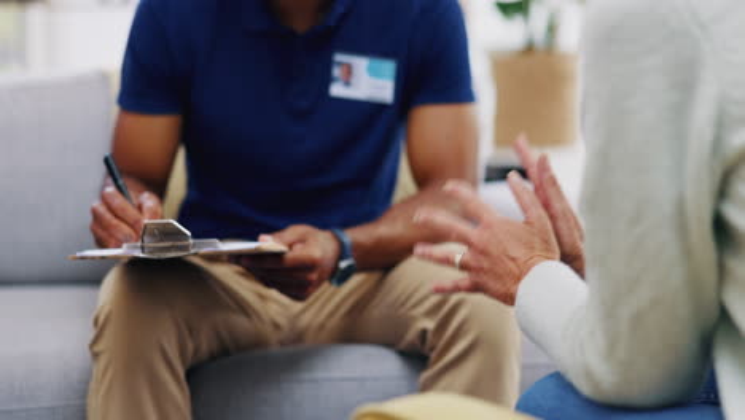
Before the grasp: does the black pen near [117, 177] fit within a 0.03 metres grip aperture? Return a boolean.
True
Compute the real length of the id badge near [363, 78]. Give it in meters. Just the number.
0.09
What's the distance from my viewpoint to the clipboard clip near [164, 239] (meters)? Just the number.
1.69
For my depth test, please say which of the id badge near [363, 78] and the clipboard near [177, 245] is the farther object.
id badge
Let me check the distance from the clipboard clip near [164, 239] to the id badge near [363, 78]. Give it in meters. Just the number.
0.51
